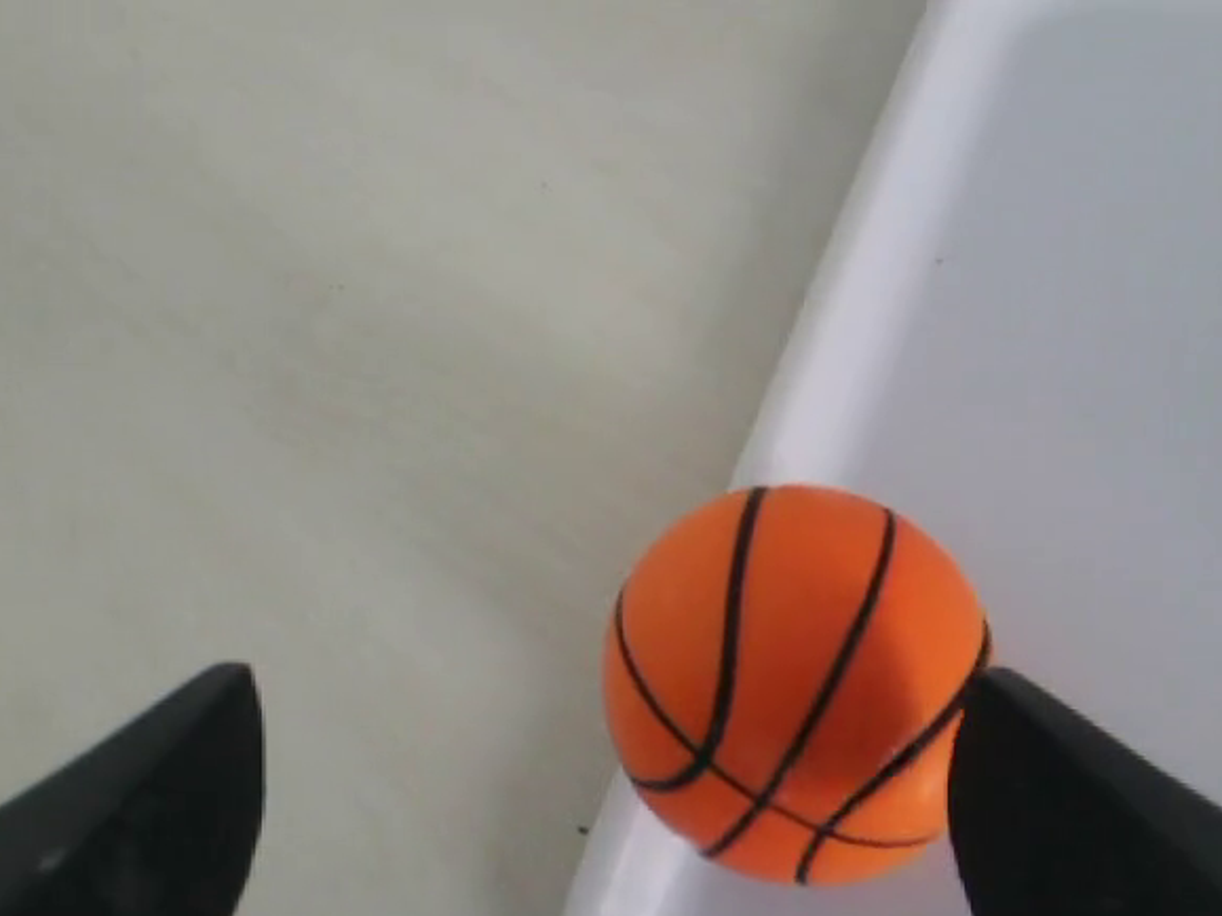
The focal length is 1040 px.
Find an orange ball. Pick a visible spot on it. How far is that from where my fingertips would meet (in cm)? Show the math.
Where the fingertips would meet: at (615, 740), depth ~ 12.0 cm
Orange ball: at (792, 676), depth ~ 13.1 cm
Ahead = object depth - fingertip depth = 13.1 - 12.0 = 1.1 cm
Right of the fingertips ~ 2.2 cm
Down from the fingertips ~ -0.5 cm
Straight-line distance = sqrt(ahead**2 + right**2 + down**2) = sqrt(1.1**2 + 2.2**2 + (-0.5)**2) = 2.5 cm
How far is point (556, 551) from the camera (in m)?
0.219
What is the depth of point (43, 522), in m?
0.270
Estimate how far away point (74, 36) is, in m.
0.365
